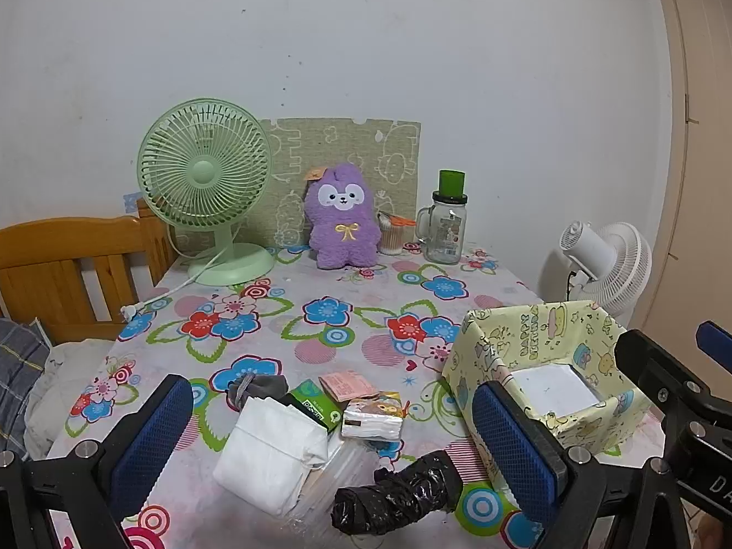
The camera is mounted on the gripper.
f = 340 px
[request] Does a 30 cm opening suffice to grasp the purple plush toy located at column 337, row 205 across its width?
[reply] Yes.
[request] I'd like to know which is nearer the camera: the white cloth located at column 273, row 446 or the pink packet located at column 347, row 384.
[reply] The white cloth.
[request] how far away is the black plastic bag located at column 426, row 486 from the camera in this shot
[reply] About 22.1 cm.
